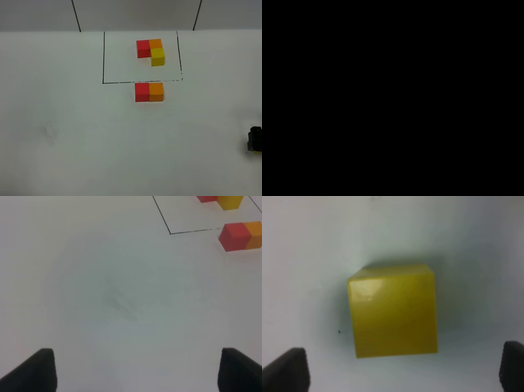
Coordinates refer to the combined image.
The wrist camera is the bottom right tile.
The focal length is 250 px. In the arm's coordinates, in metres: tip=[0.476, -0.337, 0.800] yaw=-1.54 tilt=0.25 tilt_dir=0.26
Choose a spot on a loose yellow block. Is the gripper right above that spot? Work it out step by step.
Loose yellow block: pixel (393, 311)
Where the gripper would land: (399, 355)
Offset right in the picture ~ -0.003 m
Offset up in the picture ~ 0.022 m
Picture right, in the arm's axes = (cos(yaw), sin(yaw)) = (cos(-1.54), sin(-1.54)) = (0.031, -1.000)
Picture up, in the arm's axes = (-sin(yaw), cos(yaw)) = (1.000, 0.031)
Move = offset right * picture right + offset up * picture up = -0.003 * (0.031, -1.000) + 0.022 * (1.000, 0.031) = (0.022, 0.004) m
Goal = tip + move = (0.476, -0.337) + (0.022, 0.004) = (0.498, -0.333) m
Distance to move = sqrt(0.022**2 + 0.004**2) = 0.022 m
Lined up (within 0.02 m)? 0.022 >= 0.02, so no
